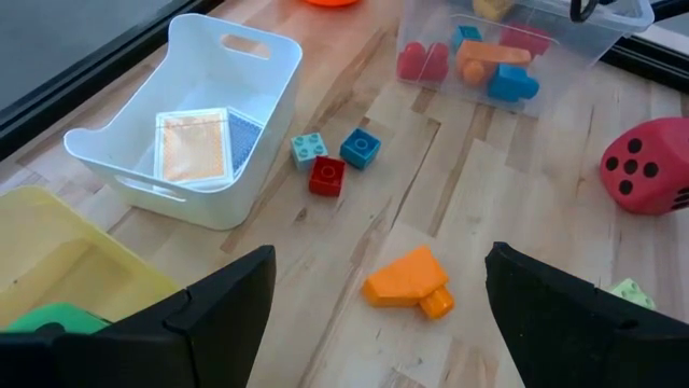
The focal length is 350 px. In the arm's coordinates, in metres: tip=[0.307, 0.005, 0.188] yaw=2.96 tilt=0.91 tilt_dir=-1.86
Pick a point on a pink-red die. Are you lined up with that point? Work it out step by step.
Pink-red die: pixel (644, 162)
Going straight down, the gripper lands at: (327, 352)
Gap right in the image ~ 0.327 m
Gap up in the image ~ 0.182 m
Image right, in the arm's axes = (cos(yaw), sin(yaw)) = (cos(2.96), sin(2.96)) = (-0.984, 0.181)
Image up, in the arm's axes = (-sin(yaw), cos(yaw)) = (-0.181, -0.984)
Move = gap right * image right + gap up * image up = 0.327 * (-0.984, 0.181) + 0.182 * (-0.181, -0.984) = (-0.355, -0.120) m
Target = tip + move = (0.307, 0.005) + (-0.355, -0.120) = (-0.048, -0.115) m
Length of the move = sqrt((-0.355)**2 + (-0.120)**2) = 0.375 m
Lined up (within 0.02 m)? 0.375 >= 0.02, so no
